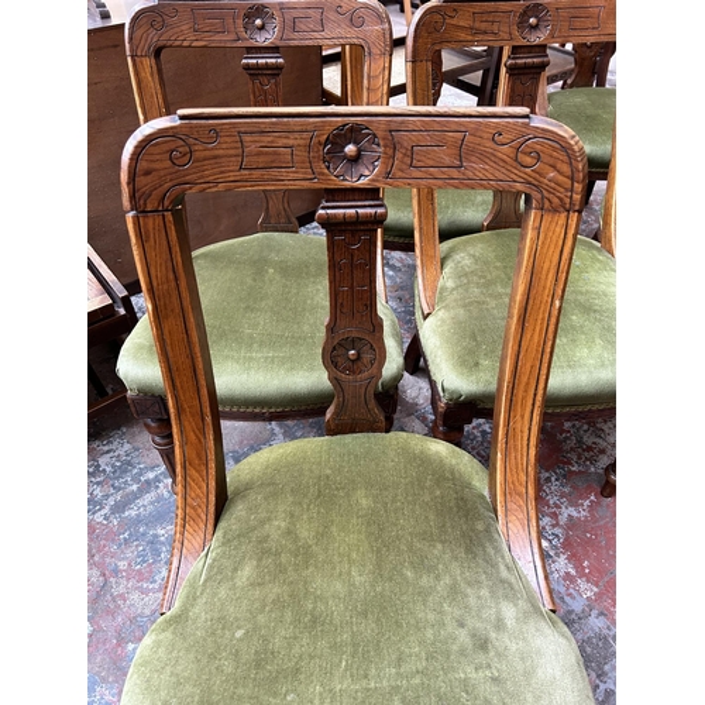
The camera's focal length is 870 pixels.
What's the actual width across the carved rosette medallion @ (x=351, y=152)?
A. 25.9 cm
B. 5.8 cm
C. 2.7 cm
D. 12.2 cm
B

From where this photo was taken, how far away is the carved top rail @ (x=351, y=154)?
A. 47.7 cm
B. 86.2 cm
B

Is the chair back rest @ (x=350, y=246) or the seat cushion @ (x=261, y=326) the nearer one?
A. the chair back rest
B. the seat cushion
A

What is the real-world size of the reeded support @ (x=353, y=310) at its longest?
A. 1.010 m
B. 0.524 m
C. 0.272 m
C

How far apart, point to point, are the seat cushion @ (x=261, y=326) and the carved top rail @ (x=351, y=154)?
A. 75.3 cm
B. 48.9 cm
B

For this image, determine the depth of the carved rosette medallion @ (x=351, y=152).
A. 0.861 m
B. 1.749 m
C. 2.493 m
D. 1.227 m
A

